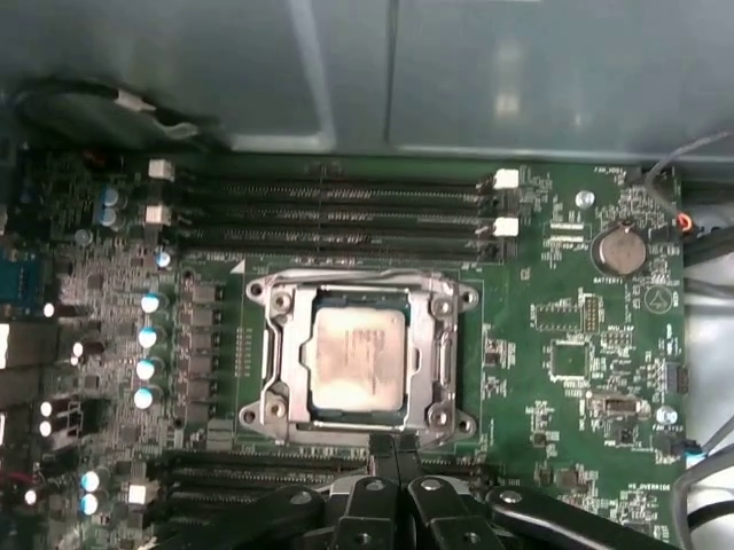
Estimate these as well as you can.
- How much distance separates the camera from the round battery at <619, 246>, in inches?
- 7.7 inches.
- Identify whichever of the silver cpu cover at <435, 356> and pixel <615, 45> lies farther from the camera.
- The silver cpu cover at <435, 356>.
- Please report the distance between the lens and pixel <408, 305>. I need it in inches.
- 7.8 inches.
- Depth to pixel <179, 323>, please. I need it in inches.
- 8.0 inches.
